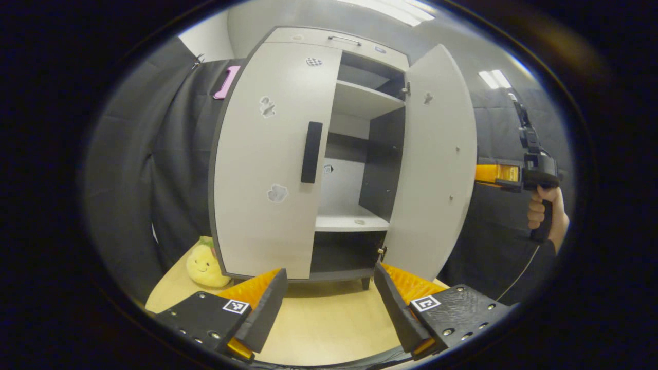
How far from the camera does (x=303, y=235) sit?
1.421 ft

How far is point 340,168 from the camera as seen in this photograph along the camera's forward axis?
687mm

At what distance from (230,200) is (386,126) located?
584 millimetres

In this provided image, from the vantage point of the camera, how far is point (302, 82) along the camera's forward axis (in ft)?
1.126

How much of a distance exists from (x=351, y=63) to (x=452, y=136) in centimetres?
45.4

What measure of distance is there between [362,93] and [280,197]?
0.416 meters

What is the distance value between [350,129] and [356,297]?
80.1 centimetres

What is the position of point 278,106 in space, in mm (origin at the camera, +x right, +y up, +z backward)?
(-119, 225, -343)

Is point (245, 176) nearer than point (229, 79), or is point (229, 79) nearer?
point (245, 176)

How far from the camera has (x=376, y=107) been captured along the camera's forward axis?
50.6cm

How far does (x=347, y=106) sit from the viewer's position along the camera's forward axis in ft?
1.757

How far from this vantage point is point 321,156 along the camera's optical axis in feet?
1.267

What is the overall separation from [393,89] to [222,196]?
69.0cm

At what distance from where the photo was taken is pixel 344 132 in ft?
2.139

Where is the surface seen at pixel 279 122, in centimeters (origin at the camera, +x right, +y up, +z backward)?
(-11.3, 17.6, -35.4)

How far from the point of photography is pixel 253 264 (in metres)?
0.411

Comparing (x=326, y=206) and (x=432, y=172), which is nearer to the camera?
(x=432, y=172)

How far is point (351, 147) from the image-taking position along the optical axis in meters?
0.677

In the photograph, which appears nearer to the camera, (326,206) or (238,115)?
(238,115)

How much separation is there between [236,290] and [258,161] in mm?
330

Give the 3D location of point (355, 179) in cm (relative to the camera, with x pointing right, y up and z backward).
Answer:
(12.5, 3.9, -72.1)
